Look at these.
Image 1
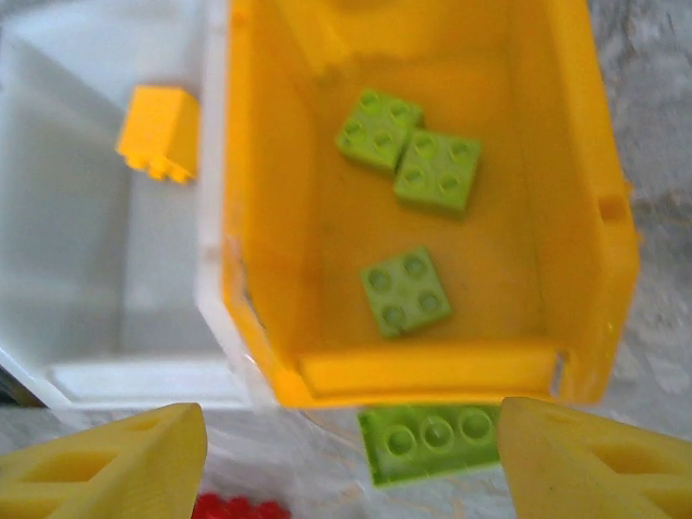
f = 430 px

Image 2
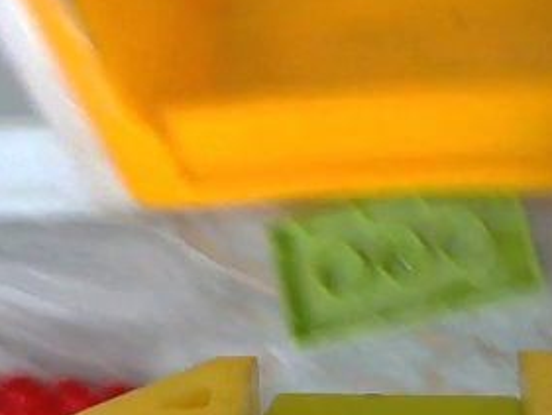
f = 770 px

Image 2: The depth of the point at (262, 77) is 213 millimeters.
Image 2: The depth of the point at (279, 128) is 169 millimeters.
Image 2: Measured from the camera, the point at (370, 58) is 204 millimeters away.
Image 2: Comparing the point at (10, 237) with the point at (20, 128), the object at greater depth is the point at (10, 237).
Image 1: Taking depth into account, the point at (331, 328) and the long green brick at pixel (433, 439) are 66 millimeters apart.
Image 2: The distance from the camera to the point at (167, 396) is 85 millimeters.
